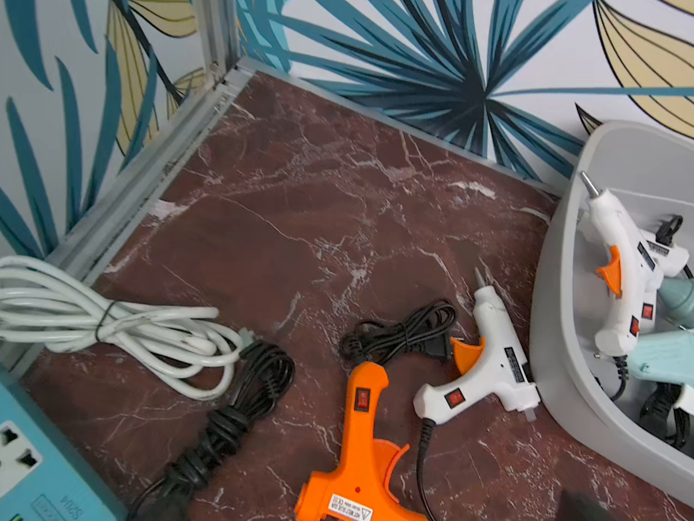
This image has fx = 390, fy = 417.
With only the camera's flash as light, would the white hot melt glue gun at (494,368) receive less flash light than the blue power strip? yes
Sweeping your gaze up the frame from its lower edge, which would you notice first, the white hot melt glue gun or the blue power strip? the blue power strip
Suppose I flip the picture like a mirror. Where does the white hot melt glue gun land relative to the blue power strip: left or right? left
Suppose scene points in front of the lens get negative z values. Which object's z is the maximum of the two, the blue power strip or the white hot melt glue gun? the blue power strip
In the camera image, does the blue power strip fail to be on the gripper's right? yes
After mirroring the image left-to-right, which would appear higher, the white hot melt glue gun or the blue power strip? the white hot melt glue gun
